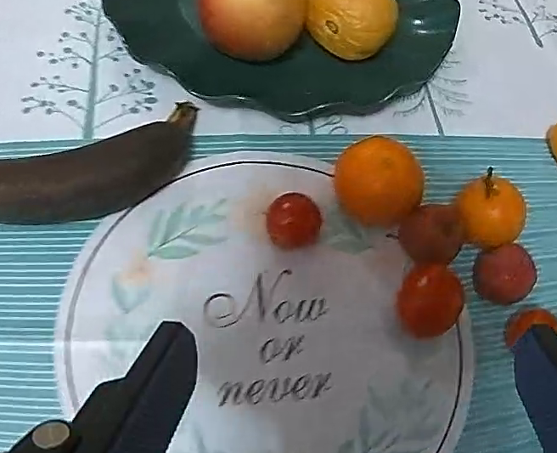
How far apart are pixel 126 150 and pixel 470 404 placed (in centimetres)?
20.9

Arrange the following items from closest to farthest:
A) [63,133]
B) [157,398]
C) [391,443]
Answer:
[157,398], [391,443], [63,133]

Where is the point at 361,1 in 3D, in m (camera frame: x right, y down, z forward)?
(0.045, -0.128, 0.276)

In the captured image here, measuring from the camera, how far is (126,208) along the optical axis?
0.852ft

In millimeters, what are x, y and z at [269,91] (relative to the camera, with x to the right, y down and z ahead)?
(-6, -76, 288)

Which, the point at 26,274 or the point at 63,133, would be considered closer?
the point at 26,274

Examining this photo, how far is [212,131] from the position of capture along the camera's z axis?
0.936 ft

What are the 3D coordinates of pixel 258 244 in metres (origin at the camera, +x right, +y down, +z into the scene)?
(-0.010, 0.009, 0.261)

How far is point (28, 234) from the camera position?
0.249 metres

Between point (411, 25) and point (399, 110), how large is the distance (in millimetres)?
71

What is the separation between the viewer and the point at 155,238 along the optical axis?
0.256 metres

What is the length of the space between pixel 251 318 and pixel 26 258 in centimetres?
11.8

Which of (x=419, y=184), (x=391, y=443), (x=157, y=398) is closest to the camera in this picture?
(x=157, y=398)

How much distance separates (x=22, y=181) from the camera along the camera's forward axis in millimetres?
229

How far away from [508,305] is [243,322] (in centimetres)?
14.0

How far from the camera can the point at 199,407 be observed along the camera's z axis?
22.5 centimetres

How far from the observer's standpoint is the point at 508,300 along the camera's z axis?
0.809ft

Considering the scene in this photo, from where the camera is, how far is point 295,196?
250 millimetres

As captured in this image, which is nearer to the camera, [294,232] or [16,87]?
[294,232]

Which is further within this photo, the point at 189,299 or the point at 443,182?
the point at 443,182

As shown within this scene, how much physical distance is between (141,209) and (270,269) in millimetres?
73

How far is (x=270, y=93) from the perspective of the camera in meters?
0.286

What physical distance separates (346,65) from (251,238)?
4.94 inches
